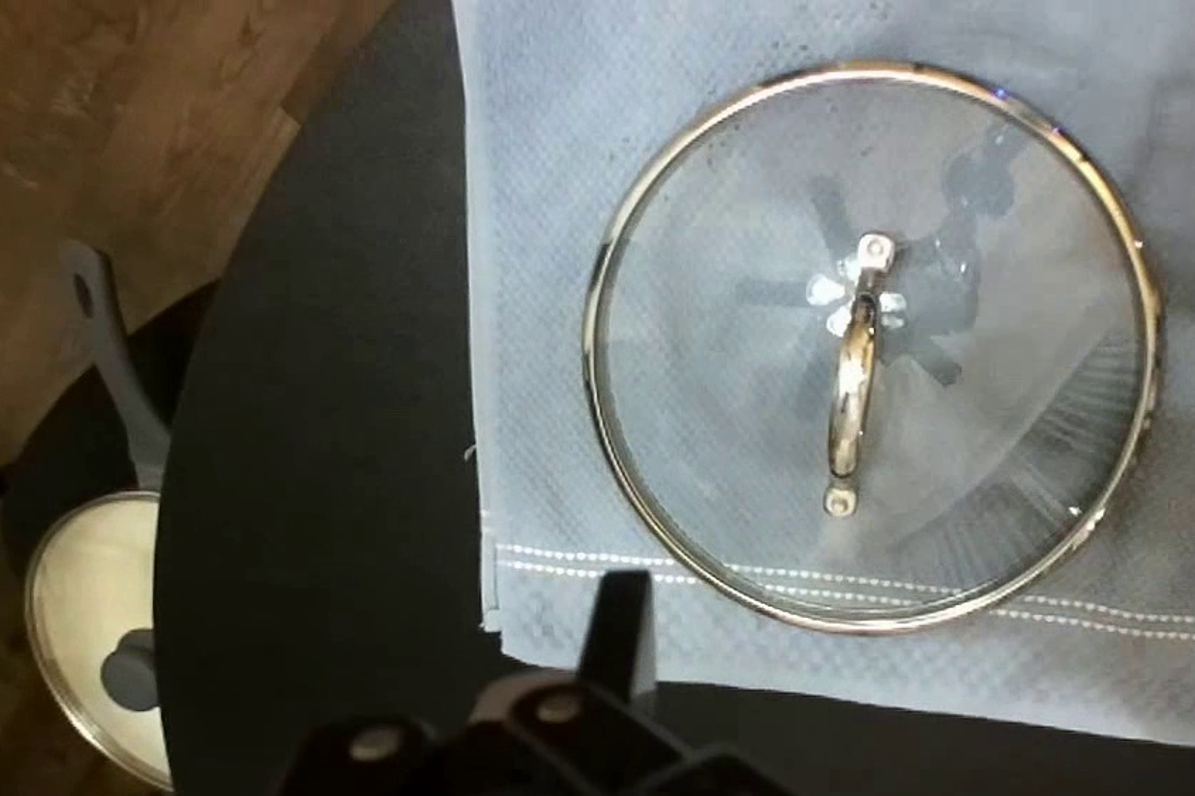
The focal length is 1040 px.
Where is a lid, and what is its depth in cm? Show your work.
Location: (785, 450)
Opposite edges: (584, 347), (1156, 347)
Apparent size = 1156 - 584 = 572 px
Actual size ~ 25.1 cm
Distance from the camera = focal length * actual size / apparent size = 1040 * 25.1 / 572 = 45.6 cm
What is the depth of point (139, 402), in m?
0.788
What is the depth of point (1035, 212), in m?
0.433
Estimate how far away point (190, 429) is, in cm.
54.3
